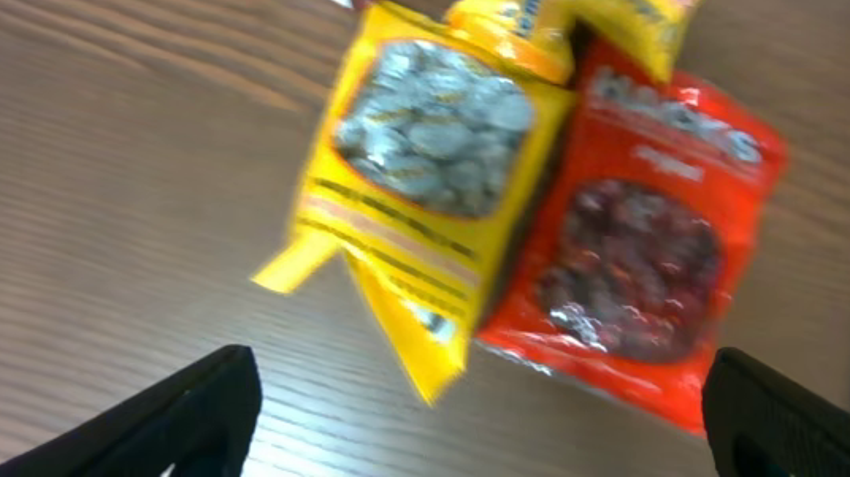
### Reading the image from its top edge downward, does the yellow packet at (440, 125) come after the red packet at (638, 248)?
no

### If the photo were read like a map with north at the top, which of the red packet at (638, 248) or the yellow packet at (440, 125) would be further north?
the yellow packet

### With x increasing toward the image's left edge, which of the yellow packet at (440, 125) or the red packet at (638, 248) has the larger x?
the yellow packet

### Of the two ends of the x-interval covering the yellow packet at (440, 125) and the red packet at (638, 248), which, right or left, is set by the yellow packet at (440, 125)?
left

